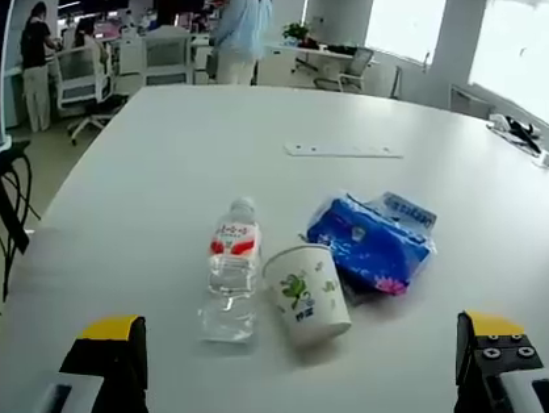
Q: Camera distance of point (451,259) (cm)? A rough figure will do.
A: Approx. 35 cm
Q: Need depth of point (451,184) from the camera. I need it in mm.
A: Approx. 535 mm
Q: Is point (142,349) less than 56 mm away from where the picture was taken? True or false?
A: False
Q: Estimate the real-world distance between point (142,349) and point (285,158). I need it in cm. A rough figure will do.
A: Approx. 49 cm
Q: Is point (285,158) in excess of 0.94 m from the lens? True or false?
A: False
